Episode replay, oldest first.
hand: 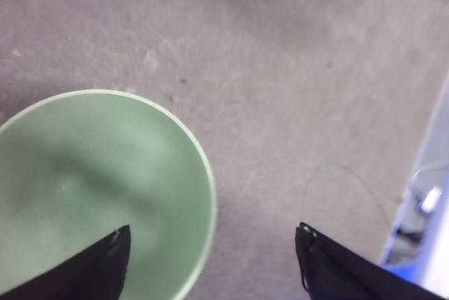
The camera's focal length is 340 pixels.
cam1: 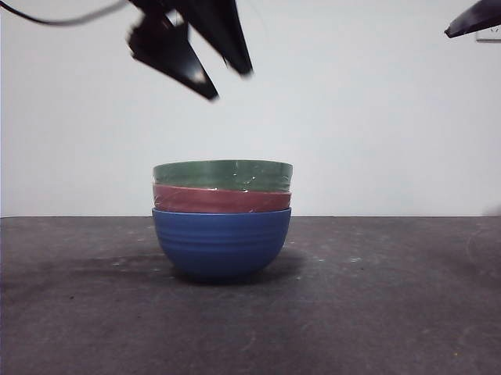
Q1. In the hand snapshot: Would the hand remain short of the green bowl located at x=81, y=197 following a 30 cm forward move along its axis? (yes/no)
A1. No

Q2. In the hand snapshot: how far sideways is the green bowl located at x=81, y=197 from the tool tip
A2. 11.3 cm to the left

